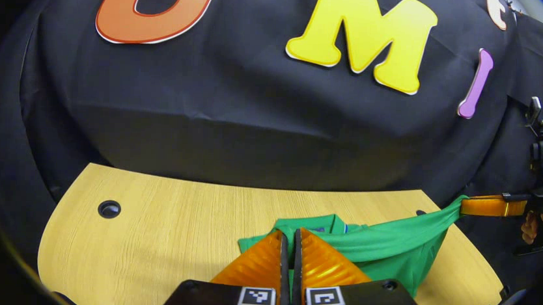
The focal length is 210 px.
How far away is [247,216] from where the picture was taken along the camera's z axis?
0.386 m

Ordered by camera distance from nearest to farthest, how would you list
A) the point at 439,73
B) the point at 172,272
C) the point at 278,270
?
the point at 278,270 → the point at 172,272 → the point at 439,73

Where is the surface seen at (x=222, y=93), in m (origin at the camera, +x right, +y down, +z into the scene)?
(-0.089, -0.116, 0.348)

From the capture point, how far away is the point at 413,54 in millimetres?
327

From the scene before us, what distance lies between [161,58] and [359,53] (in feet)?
1.202

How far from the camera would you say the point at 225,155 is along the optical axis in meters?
0.417

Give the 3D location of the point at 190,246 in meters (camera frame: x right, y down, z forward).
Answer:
(-0.137, 0.174, 0.292)

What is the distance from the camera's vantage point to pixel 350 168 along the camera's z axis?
485mm

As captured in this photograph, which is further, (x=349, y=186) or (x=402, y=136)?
(x=349, y=186)

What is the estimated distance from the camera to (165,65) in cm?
30.9

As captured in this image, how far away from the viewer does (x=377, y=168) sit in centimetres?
50.1

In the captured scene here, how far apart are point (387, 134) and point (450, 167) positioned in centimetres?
42.1

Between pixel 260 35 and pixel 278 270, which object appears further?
pixel 260 35

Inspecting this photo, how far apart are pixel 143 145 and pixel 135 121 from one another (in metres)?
0.061

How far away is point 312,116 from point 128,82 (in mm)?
372

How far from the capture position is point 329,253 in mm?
102

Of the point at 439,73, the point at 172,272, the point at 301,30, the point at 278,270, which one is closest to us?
the point at 278,270

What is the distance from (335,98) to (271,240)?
0.330 m

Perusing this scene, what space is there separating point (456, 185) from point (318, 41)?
0.893 m

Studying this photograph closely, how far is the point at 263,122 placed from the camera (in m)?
0.384

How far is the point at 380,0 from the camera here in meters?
0.266

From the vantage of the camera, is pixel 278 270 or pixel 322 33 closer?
pixel 278 270

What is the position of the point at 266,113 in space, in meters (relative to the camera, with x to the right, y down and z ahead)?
(-0.010, -0.081, 0.376)
